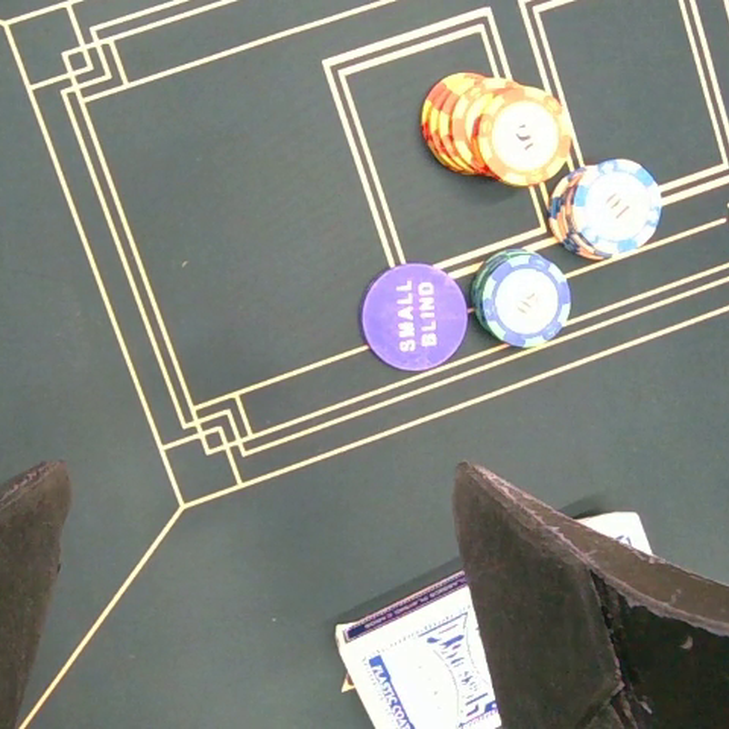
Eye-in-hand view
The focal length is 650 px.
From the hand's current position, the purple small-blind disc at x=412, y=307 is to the right.
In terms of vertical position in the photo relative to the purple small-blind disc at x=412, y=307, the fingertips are further down.
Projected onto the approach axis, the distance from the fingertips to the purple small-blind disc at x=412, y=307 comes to 13.1cm.
